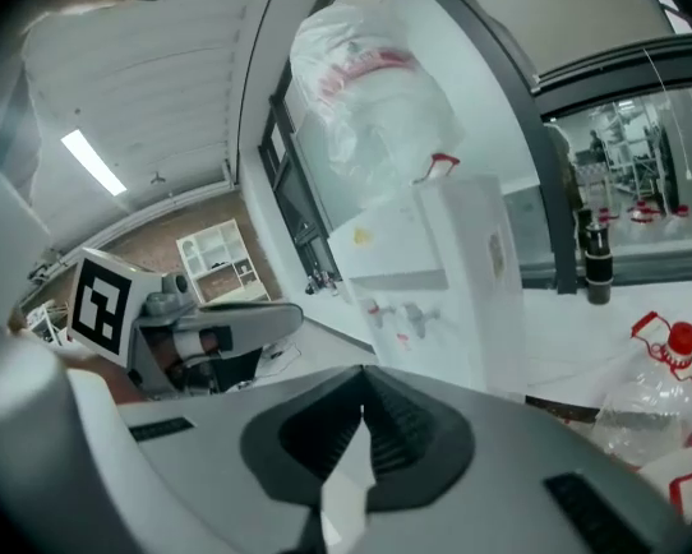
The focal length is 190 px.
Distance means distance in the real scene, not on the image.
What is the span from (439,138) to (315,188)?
167.2 cm

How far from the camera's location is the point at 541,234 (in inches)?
21.81

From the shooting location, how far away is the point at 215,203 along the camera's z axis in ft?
9.804

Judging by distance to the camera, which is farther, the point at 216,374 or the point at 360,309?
the point at 360,309

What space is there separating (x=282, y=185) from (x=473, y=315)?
2.652 metres

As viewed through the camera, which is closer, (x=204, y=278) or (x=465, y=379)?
(x=465, y=379)

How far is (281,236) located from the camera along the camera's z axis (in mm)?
2535

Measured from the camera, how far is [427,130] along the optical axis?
240mm

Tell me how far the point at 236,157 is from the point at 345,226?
10.488ft

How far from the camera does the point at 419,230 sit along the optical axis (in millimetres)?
216

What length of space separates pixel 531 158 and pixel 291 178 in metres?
2.180

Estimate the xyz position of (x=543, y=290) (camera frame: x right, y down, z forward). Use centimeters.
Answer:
(77.1, 6.1, 53.2)

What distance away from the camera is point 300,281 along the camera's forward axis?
2637 mm

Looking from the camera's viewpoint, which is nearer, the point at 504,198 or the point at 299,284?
the point at 504,198

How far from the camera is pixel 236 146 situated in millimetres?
2187

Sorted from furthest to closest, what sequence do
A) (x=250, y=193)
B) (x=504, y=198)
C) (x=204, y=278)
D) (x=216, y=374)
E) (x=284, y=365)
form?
(x=204, y=278), (x=250, y=193), (x=284, y=365), (x=504, y=198), (x=216, y=374)

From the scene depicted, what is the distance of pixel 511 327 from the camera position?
286 millimetres

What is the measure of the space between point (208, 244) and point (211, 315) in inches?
136.14

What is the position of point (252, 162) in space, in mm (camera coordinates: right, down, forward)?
(-1352, -1585, 2352)

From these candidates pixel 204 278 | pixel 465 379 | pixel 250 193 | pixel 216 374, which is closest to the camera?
pixel 216 374

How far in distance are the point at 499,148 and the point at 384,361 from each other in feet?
2.838

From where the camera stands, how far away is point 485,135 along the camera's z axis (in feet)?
1.734

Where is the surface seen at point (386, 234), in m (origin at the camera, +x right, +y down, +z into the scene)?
(0.057, -0.061, 0.264)
